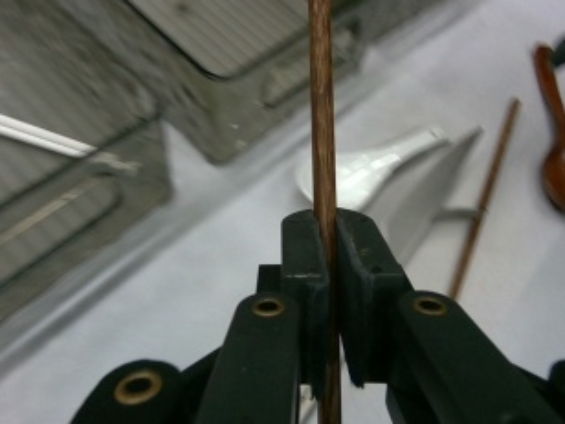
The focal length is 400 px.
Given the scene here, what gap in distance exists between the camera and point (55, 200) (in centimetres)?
16.2

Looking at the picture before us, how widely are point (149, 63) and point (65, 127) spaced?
0.07 m

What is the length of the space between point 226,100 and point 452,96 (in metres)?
0.20

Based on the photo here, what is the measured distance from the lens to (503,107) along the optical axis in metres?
0.32

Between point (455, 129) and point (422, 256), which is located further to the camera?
point (455, 129)

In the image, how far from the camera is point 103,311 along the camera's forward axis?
0.673 feet

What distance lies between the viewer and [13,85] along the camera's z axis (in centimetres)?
25.8

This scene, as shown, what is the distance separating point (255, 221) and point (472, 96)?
8.33 inches

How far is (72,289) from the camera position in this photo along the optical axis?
208mm

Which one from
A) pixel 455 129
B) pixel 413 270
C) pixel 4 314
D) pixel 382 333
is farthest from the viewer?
pixel 455 129

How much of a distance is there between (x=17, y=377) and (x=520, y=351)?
0.27 metres

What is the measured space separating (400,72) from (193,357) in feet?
0.85

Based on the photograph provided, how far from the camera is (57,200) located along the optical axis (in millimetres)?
163

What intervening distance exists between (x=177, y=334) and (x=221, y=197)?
0.276ft

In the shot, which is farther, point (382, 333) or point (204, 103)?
point (204, 103)

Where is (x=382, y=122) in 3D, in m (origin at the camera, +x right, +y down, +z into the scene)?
(0.074, -0.066, 0.291)

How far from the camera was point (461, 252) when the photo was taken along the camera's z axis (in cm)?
25.1

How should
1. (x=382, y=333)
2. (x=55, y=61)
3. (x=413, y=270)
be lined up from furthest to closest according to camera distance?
1. (x=55, y=61)
2. (x=413, y=270)
3. (x=382, y=333)

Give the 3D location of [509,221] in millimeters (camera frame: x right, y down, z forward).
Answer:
(155, 6, 267)

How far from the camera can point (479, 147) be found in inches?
11.58

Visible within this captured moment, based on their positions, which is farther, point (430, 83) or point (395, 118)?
point (430, 83)

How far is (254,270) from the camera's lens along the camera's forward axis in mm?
226

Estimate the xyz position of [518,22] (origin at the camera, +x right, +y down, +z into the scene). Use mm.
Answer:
(226, -181, 375)
